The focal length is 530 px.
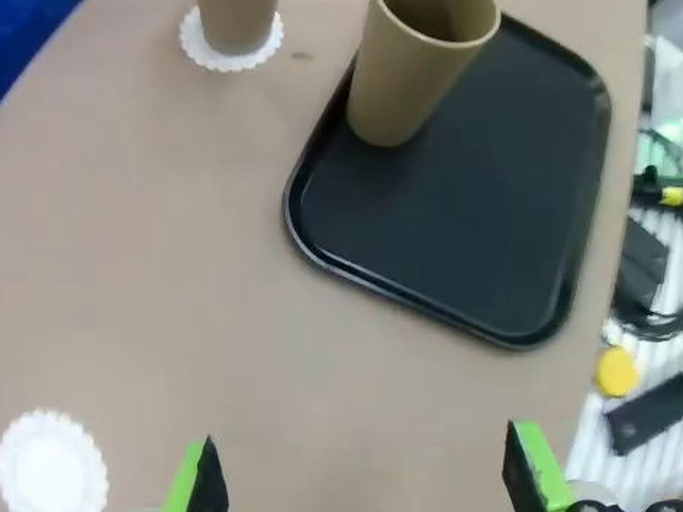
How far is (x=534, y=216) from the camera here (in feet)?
1.480

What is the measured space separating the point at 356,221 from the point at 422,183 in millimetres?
69

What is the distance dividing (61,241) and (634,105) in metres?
0.600

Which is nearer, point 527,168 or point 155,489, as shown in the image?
point 155,489

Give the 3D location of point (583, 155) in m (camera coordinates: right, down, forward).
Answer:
(0.241, -0.102, 0.482)

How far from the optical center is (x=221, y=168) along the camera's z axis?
419 millimetres

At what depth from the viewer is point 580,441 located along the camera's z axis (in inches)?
21.64

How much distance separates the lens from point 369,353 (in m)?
0.396

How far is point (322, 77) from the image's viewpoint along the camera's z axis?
459 millimetres

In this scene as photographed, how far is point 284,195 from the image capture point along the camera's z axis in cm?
40.5

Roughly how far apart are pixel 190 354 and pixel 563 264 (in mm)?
323

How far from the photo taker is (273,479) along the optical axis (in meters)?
0.358

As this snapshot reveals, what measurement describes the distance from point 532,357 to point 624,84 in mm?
352

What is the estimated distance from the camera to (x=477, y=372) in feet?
1.330

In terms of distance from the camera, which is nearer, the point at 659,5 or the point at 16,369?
the point at 16,369

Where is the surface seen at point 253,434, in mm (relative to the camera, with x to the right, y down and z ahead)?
(-66, 129, 366)

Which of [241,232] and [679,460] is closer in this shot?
[241,232]

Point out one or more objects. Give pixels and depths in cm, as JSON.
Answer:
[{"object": "bare coaster", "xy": [50, 470], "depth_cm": 33.0}]
